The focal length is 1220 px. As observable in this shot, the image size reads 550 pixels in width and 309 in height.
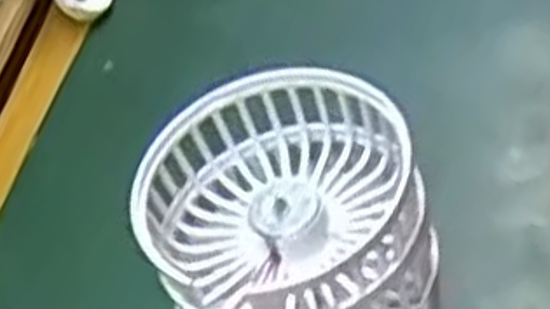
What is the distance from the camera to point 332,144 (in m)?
0.422

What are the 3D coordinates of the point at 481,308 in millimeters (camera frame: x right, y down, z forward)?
(71, 53, 421)

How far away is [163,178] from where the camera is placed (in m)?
0.403

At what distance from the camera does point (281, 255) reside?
15.19 inches

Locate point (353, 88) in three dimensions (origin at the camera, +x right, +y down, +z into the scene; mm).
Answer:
(26, -22, 396)

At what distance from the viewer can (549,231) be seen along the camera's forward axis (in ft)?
1.440

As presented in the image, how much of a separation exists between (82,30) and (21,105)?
0.068 meters

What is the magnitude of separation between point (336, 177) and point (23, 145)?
173 millimetres

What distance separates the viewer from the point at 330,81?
0.400 metres

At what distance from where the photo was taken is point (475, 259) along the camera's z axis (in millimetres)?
435

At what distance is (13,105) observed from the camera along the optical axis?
22.02 inches

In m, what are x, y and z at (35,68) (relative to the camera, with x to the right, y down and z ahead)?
(-0.114, -0.041, 0.582)

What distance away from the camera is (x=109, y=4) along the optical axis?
2.041 ft

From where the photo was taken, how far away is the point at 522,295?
1.378 ft
